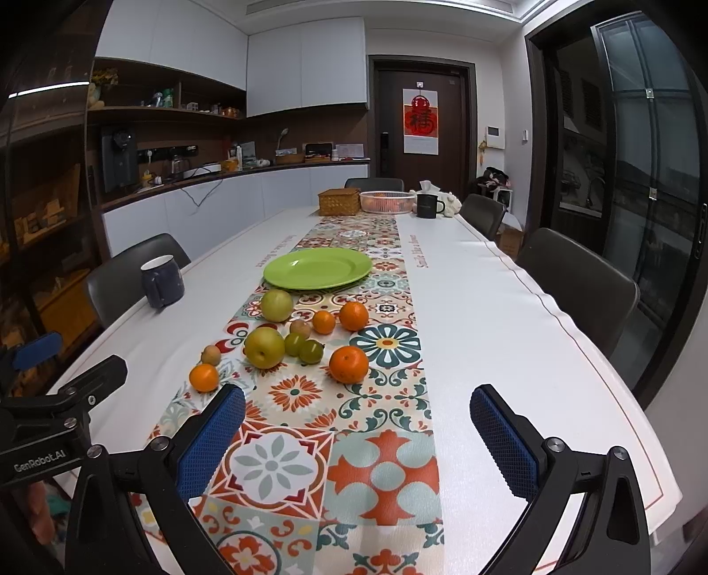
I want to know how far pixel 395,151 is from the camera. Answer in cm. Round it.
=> 225 cm
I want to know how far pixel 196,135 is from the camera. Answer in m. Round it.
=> 1.56 m
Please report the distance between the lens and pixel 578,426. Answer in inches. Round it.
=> 8 in
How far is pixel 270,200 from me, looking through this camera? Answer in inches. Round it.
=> 83 in
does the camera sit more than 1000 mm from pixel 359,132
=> yep
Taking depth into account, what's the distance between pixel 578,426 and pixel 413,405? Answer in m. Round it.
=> 0.19 m
